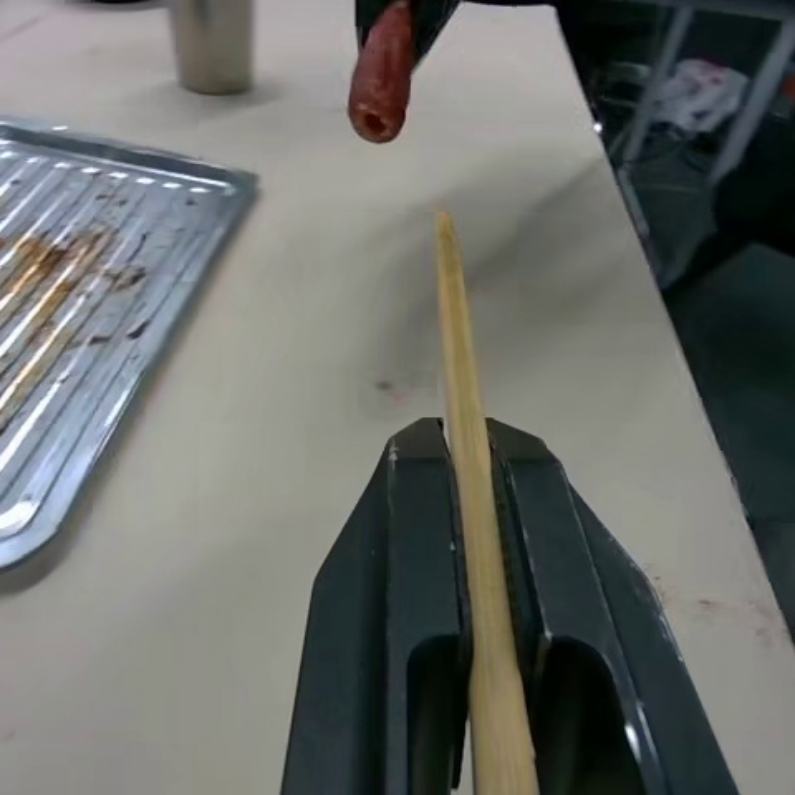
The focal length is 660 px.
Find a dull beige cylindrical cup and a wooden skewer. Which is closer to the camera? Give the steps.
Dull beige cylindrical cup: at (209, 28), depth ≈ 38.7 cm
Wooden skewer: at (504, 769), depth ≈ 5.6 cm
Comparison: 5.6 < 38.7
Closer: wooden skewer
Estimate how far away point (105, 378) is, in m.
0.208
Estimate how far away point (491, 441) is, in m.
0.082
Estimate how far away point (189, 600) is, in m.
0.157
